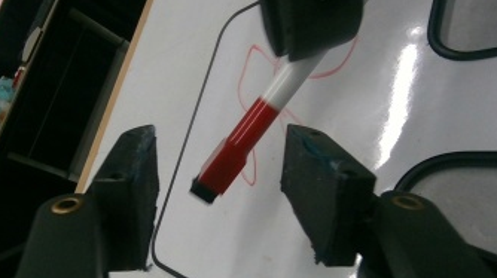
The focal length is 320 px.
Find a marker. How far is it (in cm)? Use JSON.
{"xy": [223, 164], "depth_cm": 12.4}
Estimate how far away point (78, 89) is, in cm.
160.1
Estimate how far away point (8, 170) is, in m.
1.449
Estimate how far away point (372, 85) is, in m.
0.145
